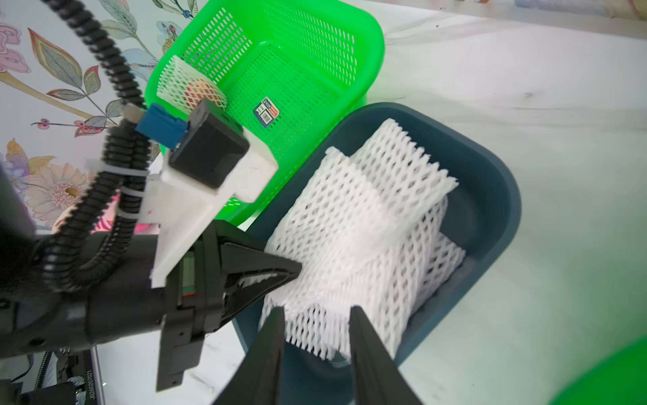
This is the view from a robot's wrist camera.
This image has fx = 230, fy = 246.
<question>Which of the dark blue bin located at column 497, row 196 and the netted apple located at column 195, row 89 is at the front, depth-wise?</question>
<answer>The dark blue bin.</answer>
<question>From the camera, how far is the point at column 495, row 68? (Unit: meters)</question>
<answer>0.244 m.</answer>
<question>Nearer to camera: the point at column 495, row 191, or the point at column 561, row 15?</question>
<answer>The point at column 495, row 191.</answer>
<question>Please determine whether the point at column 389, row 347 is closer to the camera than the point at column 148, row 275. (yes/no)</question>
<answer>No.</answer>
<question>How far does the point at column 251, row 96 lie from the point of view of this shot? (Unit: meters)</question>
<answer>0.405 m.</answer>
